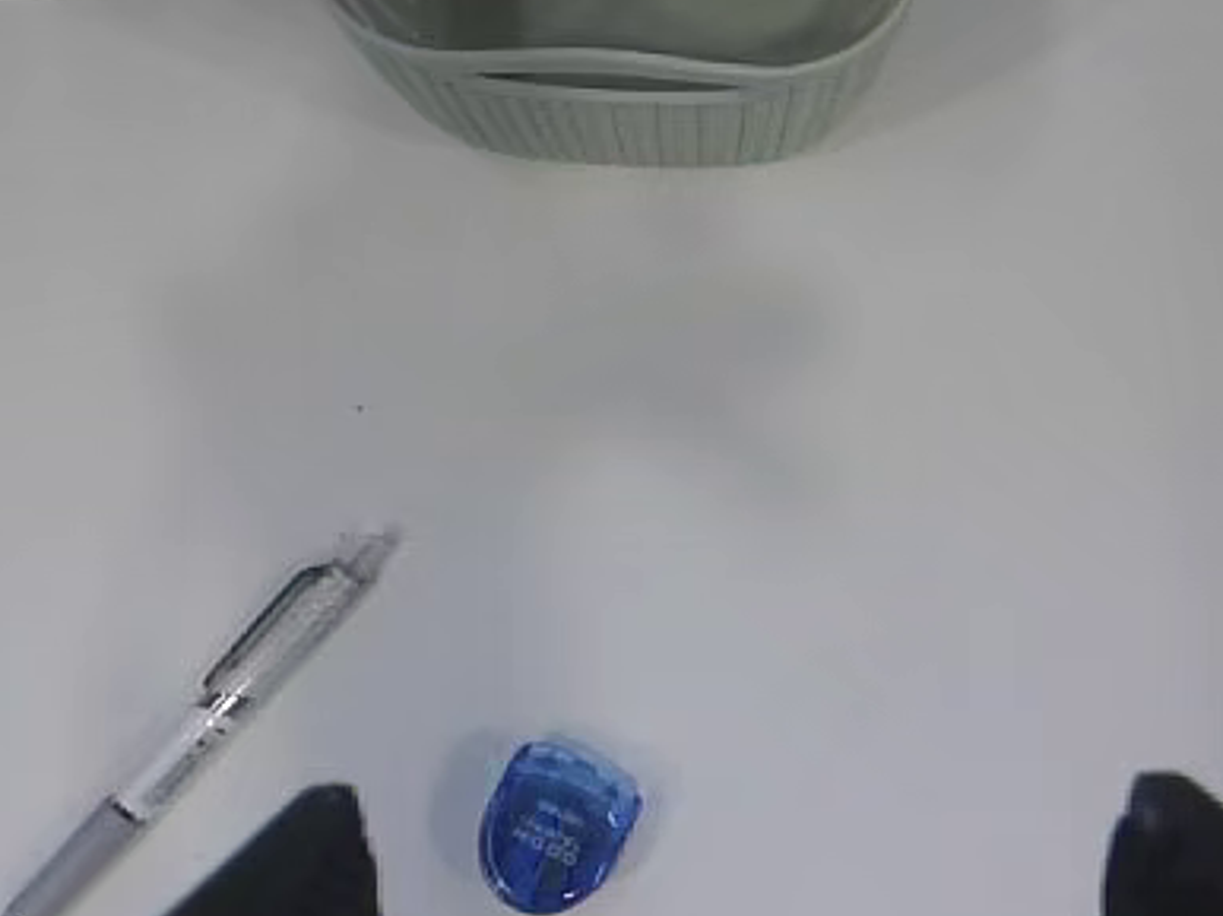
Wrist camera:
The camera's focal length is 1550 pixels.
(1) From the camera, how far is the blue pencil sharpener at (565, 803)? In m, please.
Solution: approximately 0.40 m
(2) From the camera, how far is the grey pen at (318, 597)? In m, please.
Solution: approximately 0.42 m
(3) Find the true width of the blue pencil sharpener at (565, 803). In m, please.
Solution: approximately 0.04 m
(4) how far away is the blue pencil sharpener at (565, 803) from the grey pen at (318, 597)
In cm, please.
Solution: approximately 9 cm
